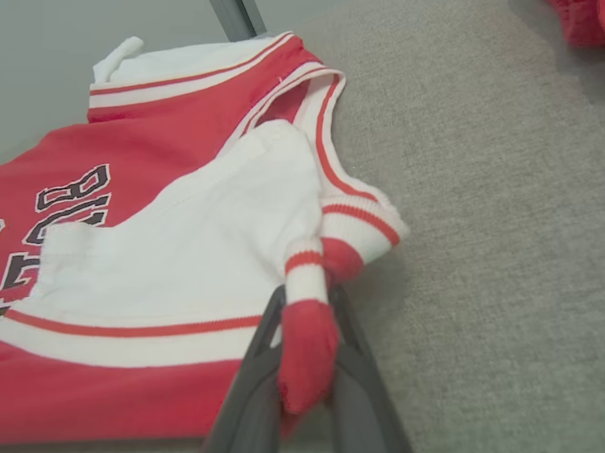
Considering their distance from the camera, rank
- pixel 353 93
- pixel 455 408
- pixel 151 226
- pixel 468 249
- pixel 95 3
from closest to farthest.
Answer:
pixel 455 408
pixel 468 249
pixel 151 226
pixel 353 93
pixel 95 3

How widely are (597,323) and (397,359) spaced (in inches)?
2.09

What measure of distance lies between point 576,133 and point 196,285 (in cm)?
14.6

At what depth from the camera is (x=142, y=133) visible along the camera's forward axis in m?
0.240

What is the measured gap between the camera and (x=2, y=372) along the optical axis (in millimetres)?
141

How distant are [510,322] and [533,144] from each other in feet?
0.238

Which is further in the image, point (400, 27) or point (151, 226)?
point (400, 27)

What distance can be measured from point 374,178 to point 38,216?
0.643 ft

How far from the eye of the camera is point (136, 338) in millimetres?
131

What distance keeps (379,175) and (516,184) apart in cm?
5.0

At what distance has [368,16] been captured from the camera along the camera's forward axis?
0.937 ft

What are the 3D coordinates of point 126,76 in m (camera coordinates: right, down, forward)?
(-0.124, -0.104, 0.281)

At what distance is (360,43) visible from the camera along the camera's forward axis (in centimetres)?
25.5

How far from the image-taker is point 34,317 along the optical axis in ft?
0.510

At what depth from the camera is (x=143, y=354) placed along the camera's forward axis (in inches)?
4.91

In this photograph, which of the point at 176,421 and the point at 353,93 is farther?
the point at 353,93

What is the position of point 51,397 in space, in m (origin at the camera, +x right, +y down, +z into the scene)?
(-0.085, 0.057, 0.126)

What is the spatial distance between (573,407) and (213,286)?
107mm

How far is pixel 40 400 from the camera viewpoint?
127 millimetres

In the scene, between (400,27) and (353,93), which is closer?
(353,93)

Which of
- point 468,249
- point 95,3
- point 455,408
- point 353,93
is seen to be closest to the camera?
point 455,408

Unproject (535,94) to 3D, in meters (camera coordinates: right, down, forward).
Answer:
(0.094, -0.054, 0.164)

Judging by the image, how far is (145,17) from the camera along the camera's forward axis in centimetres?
65.9
